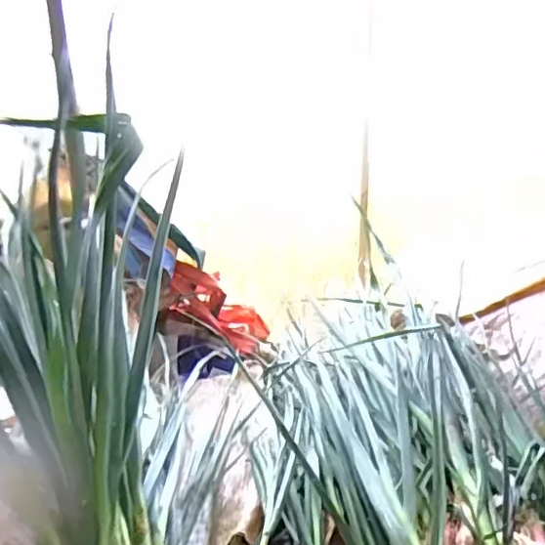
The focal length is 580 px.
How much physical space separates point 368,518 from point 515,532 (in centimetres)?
12.0

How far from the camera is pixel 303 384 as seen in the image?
2.180 feet

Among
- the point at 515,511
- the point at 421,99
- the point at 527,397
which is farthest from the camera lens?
the point at 421,99

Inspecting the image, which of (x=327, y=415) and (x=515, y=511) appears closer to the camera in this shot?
(x=515, y=511)

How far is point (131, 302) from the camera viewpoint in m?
0.883

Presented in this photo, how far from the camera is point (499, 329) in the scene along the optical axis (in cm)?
67.1

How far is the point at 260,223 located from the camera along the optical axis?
39.25 inches

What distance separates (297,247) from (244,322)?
15.8 centimetres

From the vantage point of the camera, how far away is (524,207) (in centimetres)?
105.9

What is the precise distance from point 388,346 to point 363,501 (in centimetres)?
21.5

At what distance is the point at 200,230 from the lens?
0.973 metres

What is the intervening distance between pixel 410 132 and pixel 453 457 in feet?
2.264

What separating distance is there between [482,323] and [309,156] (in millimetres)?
431

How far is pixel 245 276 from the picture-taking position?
100.5cm

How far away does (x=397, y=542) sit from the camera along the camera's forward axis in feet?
1.499

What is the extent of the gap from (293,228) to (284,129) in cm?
16.6

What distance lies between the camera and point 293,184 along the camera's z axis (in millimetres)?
991

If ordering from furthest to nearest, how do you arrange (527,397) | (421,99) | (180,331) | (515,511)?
(421,99)
(180,331)
(527,397)
(515,511)

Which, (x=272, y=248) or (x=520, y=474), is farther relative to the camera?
(x=272, y=248)

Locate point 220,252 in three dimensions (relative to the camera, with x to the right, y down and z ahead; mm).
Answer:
(-89, -34, 990)

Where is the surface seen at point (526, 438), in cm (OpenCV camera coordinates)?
(24.0, 15.6, 55.0)

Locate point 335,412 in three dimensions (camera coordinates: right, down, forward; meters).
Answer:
(0.067, 0.149, 0.618)

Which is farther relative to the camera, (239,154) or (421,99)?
(421,99)
